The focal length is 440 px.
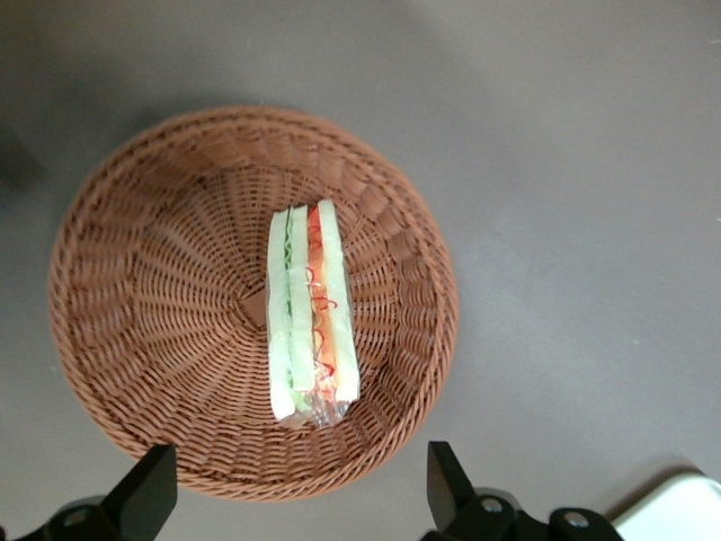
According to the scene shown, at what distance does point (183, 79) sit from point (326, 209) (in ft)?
0.511

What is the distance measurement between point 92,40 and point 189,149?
129mm

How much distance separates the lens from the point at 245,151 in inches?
12.49

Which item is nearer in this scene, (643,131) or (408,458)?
(643,131)

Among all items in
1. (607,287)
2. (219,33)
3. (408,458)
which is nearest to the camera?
(219,33)

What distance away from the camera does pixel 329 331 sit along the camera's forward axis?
0.849 ft

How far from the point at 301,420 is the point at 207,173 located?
0.199 m

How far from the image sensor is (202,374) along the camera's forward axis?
0.363 m

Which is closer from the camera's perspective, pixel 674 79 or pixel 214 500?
pixel 674 79

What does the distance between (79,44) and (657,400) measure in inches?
22.08

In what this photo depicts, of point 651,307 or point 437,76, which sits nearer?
point 437,76

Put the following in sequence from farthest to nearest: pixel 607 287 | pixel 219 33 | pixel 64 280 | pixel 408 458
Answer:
1. pixel 408 458
2. pixel 607 287
3. pixel 219 33
4. pixel 64 280

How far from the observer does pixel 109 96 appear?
338 millimetres

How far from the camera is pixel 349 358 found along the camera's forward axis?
0.253m

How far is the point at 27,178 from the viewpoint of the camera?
13.73 inches

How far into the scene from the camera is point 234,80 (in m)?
0.336

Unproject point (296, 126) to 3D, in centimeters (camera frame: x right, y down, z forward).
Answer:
(-4.4, -9.8, 28.7)

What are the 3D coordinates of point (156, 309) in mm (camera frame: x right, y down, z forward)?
(-168, 27, 353)

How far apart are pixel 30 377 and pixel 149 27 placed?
30.9 cm

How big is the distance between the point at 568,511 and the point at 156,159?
1.005 ft

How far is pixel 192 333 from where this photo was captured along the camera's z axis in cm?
35.5

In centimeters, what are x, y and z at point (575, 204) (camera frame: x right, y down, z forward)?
(17.2, -5.8, 35.4)

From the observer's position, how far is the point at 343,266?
0.288m
